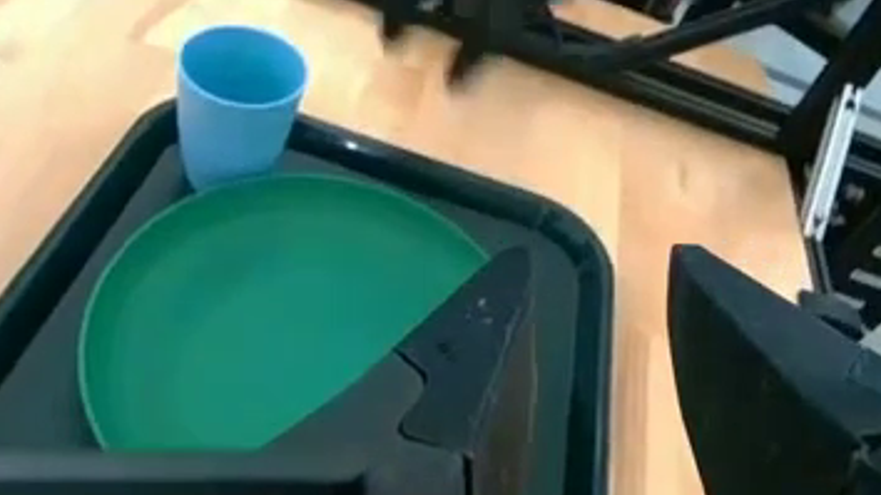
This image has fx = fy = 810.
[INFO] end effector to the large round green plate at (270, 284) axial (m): 0.35
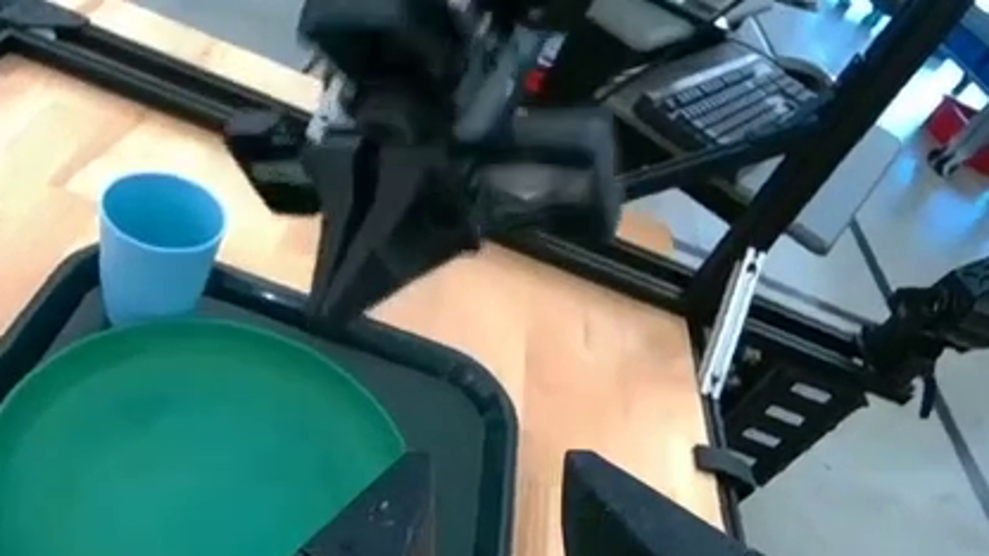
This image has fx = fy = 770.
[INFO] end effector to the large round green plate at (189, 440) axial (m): 0.35
